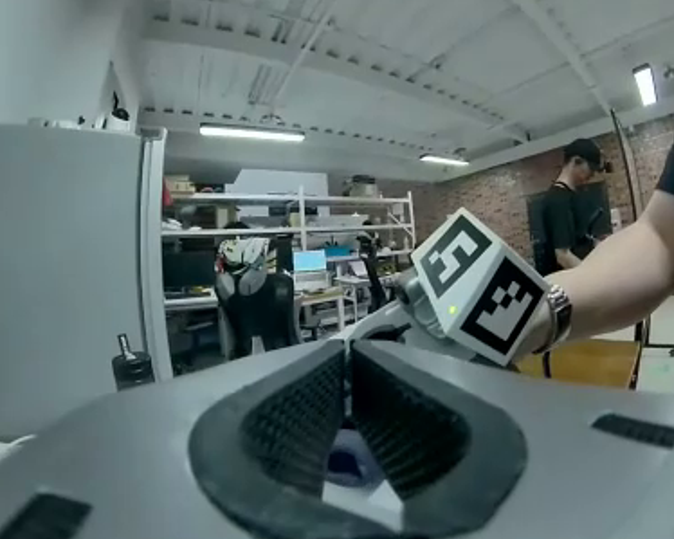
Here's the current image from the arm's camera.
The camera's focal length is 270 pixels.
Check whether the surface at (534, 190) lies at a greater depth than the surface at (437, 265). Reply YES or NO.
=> YES
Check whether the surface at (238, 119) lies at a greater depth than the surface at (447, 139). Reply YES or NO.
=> NO
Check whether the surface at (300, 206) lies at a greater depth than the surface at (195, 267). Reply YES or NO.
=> YES
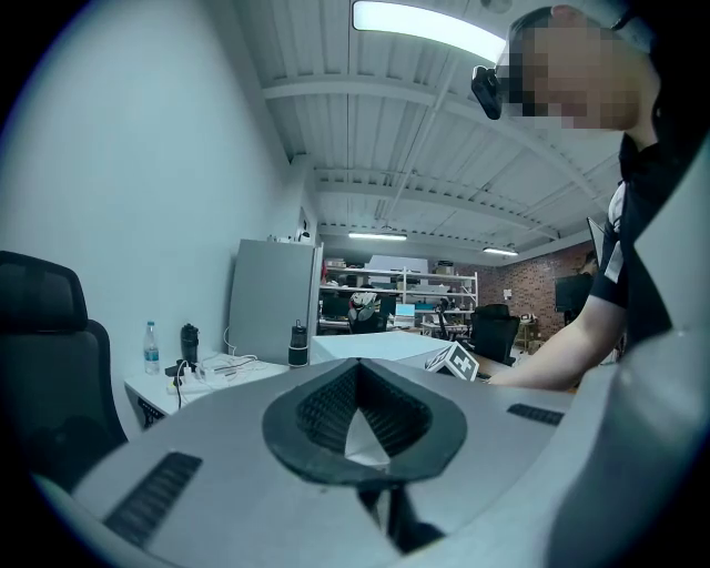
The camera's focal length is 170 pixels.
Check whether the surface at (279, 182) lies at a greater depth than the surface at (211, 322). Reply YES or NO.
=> YES
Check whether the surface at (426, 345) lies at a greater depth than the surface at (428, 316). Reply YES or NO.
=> NO
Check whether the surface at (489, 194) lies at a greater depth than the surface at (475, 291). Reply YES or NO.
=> NO
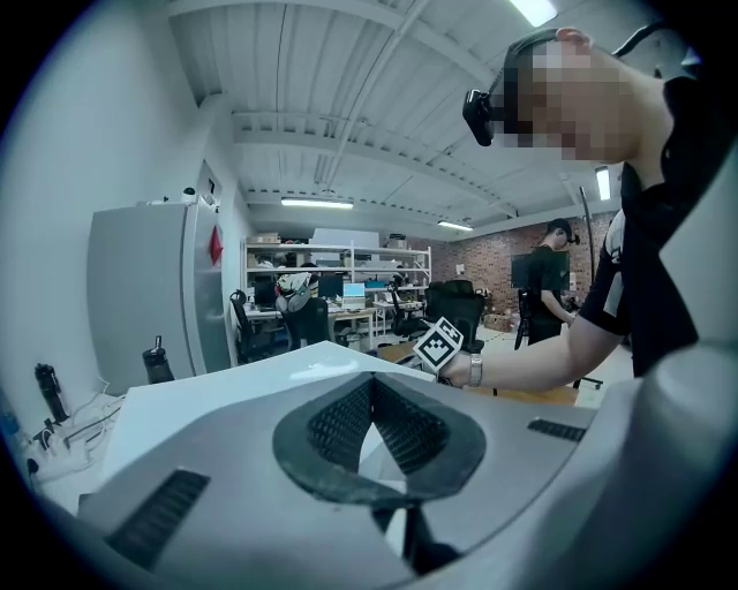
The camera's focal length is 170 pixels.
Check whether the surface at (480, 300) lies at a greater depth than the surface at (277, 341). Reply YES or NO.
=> NO
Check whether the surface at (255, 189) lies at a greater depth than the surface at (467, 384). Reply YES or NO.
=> YES
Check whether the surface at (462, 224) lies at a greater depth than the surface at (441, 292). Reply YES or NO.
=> YES
